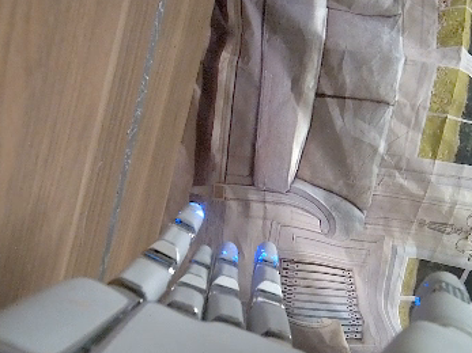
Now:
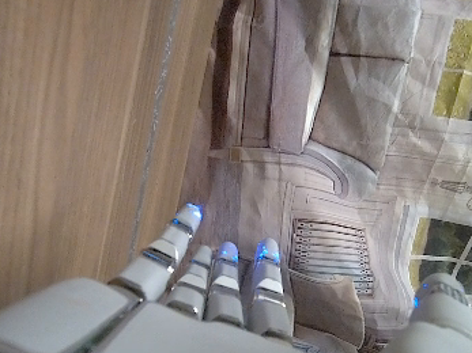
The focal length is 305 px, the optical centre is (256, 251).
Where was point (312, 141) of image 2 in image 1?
[298, 179]
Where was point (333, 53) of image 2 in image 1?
[319, 94]
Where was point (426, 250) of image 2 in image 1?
[415, 291]
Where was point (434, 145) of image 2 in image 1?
[421, 187]
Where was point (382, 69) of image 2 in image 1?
[368, 111]
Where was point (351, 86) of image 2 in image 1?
[337, 126]
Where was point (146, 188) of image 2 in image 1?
[116, 230]
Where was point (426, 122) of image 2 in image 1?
[412, 164]
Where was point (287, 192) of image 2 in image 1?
[272, 231]
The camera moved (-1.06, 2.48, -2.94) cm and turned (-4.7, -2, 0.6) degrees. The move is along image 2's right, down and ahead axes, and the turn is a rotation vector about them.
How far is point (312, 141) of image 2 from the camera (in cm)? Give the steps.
Same point in image 1: (298, 179)
Lens distortion: small, but non-square pixels can throw off triangulation
Depth ≈ 61.0 cm
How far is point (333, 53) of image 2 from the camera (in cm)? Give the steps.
Same point in image 1: (319, 94)
Lens distortion: small, but non-square pixels can throw off triangulation
Depth ≈ 58.1 cm
